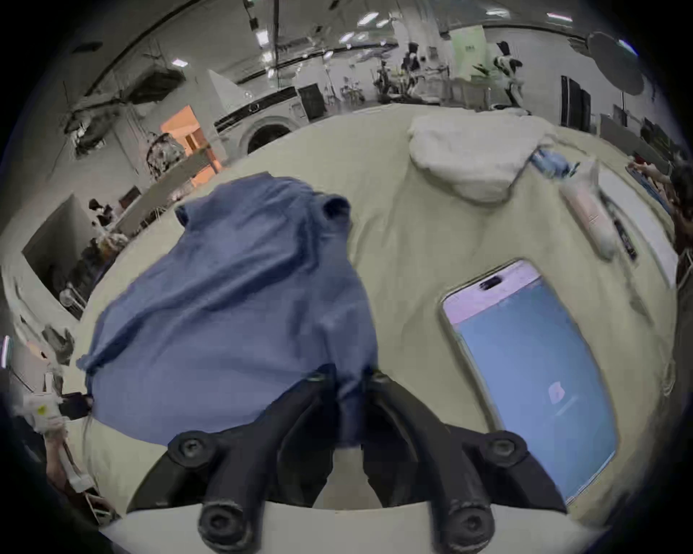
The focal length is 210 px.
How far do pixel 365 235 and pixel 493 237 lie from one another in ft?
0.317

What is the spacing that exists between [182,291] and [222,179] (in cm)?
45.9

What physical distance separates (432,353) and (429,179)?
0.168 meters

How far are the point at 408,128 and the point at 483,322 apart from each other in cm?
40.7

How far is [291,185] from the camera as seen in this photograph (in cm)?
29.4

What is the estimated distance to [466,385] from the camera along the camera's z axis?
2.99 inches

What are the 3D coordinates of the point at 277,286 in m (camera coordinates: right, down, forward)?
(-0.073, 0.009, 0.209)

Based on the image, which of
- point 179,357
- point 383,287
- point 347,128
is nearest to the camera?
point 383,287

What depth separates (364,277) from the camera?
0.442ft

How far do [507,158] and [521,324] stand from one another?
166 millimetres

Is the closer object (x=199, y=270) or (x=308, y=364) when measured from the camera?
(x=308, y=364)

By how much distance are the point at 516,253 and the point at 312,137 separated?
1.896ft

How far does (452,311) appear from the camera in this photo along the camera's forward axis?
0.095 m

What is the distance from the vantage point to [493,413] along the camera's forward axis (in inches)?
2.40

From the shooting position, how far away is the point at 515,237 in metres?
0.112

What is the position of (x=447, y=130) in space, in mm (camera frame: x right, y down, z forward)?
(131, -190, 200)

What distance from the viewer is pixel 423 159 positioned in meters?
0.175

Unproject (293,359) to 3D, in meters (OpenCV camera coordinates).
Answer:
(-0.044, 0.069, 0.158)

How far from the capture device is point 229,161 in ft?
3.640

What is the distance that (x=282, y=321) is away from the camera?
180 millimetres

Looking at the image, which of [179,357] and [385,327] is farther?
[179,357]

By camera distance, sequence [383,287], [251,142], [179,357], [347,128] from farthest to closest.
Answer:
[251,142] → [347,128] → [179,357] → [383,287]

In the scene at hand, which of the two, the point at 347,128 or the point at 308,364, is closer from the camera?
the point at 308,364
